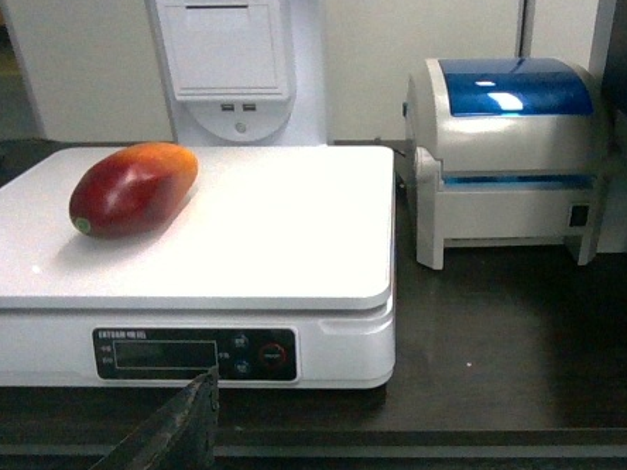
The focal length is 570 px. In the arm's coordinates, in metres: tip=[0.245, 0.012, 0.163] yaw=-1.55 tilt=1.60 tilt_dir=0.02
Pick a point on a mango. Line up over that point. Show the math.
Mango: pixel (132, 187)
Spot straight below the gripper: below the image
Offset right in the image ≈ -0.192 m
Offset up in the image ≈ 0.289 m
Image right, in the arm's axes = (cos(yaw), sin(yaw)) = (cos(-1.55), sin(-1.55)) = (0.021, -1.000)
Image up, in the arm's axes = (-sin(yaw), cos(yaw)) = (1.000, 0.021)
Move = offset right × image right + offset up × image up = -0.192 × (0.021, -1.000) + 0.289 × (1.000, 0.021) = (0.285, 0.198) m
Target = tip + move = (0.245, 0.012) + (0.285, 0.198) = (0.530, 0.210) m
Length of the move = √(0.285² + 0.198²) = 0.347 m
Lined up before the move (within 0.02 m)? 0.347 ≥ 0.02, so no
